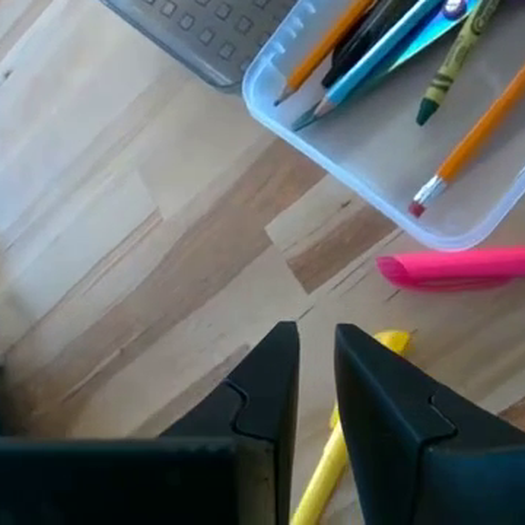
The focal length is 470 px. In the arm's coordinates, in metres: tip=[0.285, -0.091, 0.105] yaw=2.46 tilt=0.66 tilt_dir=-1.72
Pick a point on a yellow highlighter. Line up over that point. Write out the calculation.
Yellow highlighter: pixel (320, 498)
Spot straight below the gripper: (394, 357)
Gap right in the picture: about -0.035 m
Gap up in the picture: about -0.062 m
Picture right, in the arm's axes = (cos(yaw), sin(yaw)) = (cos(2.46), sin(2.46)) = (-0.777, 0.630)
Picture up, in the arm's axes = (-sin(yaw), cos(yaw)) = (-0.630, -0.777)
Move = gap right * picture right + gap up * picture up = -0.035 * (-0.777, 0.630) + (-0.062) * (-0.630, -0.777) = (0.066, 0.026) m
New position = tip + move = (0.285, -0.091) + (0.066, 0.026) = (0.351, -0.065) m
Length of the move = sqrt(0.066^2 + 0.026^2) = 0.071 m
Lined up to begin with (within 0.02 m)? 0.071 >= 0.02, so no
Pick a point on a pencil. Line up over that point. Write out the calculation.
Pencil: pixel (458, 155)
Spot straight below the gripper: (394, 357)
Gap right in the picture: about 0.034 m
Gap up in the picture: about 0.085 m
Picture right, in the arm's axes = (cos(yaw), sin(yaw)) = (cos(2.46), sin(2.46)) = (-0.777, 0.630)
Picture up, in the arm's axes = (-sin(yaw), cos(yaw)) = (-0.630, -0.777)
Move = gap right * picture right + gap up * picture up = 0.034 * (-0.777, 0.630) + 0.085 * (-0.630, -0.777) = (-0.080, -0.045) m
New position = tip + move = (0.285, -0.091) + (-0.080, -0.045) = (0.205, -0.136) m
Length of the move = sqrt((-0.080)^2 + (-0.045)^2) = 0.092 m
Lined up to begin with (within 0.02 m)? 0.092 >= 0.02, so no
